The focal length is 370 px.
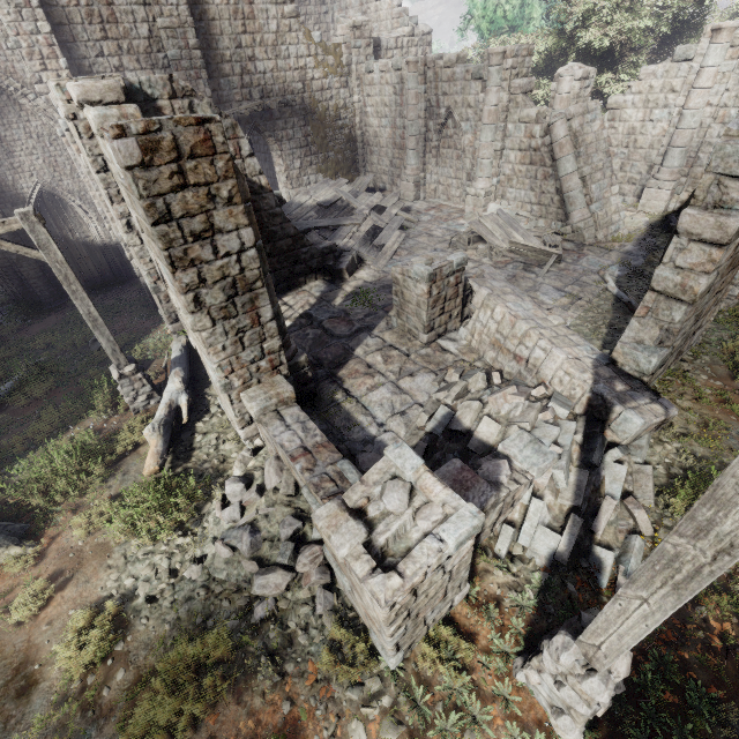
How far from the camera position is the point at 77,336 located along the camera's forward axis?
42.2 feet

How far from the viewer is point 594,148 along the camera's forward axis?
43.4 feet

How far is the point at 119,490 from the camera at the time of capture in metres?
7.28

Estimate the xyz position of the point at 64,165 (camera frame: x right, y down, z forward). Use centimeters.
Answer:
(-1257, -839, 1520)

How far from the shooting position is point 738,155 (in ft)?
17.6

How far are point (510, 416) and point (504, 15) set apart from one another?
1277 inches

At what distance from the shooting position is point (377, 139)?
2127cm

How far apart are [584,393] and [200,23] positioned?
68.1 feet

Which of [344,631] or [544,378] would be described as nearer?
[344,631]

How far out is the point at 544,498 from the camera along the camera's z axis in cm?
576

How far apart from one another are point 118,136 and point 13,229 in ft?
13.7

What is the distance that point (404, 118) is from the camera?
62.5 feet

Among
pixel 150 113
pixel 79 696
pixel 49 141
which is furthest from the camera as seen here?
pixel 49 141

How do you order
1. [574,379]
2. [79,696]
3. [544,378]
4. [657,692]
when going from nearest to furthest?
[657,692] < [79,696] < [574,379] < [544,378]

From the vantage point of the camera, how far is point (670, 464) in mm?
6414

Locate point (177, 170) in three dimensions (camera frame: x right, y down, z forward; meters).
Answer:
(-2.48, -2.57, 4.77)

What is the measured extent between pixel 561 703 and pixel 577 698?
394mm

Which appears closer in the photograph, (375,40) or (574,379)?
(574,379)

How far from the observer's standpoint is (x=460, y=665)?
14.8 feet

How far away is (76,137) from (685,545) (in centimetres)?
1186

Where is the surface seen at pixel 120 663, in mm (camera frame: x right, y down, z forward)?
(-3320, 3921, 4930)

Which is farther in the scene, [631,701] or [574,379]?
[574,379]

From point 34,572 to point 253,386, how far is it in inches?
183
